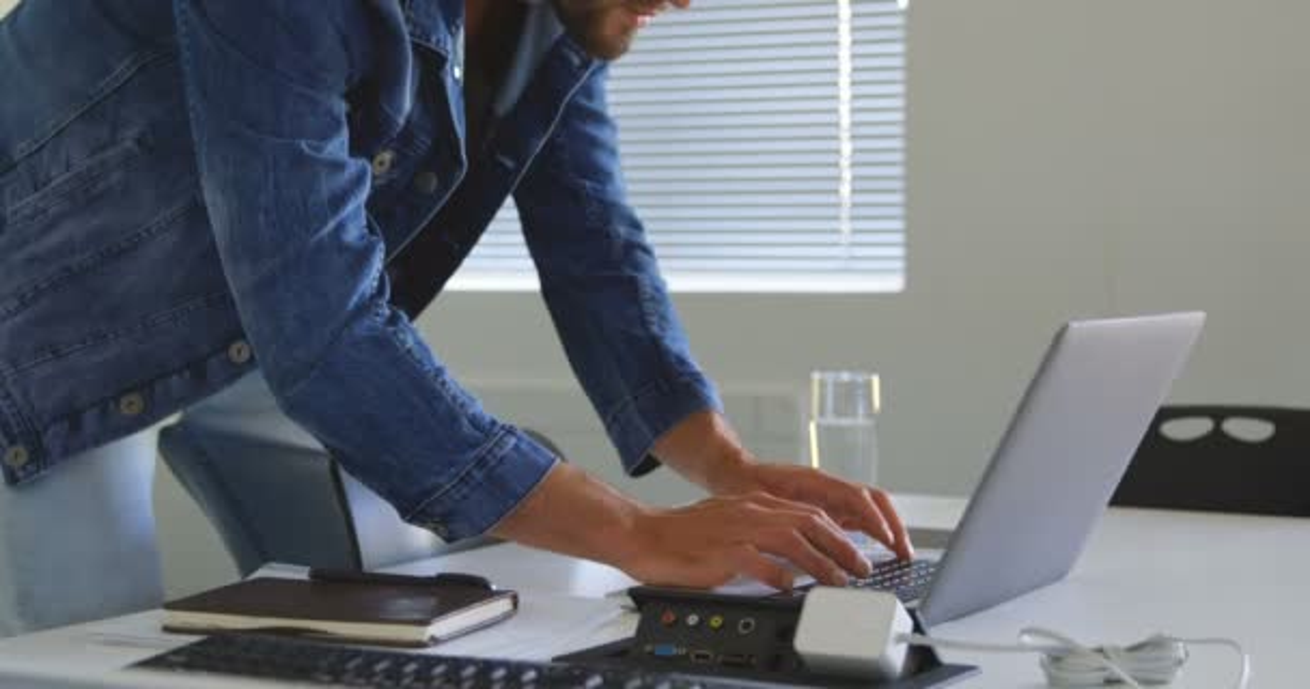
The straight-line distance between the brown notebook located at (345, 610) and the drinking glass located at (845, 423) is 2.6 feet.
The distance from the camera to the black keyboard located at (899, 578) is 7.5 feet.
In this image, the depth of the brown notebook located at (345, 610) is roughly 6.8 feet.
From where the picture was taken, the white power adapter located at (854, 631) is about 6.2 feet away.
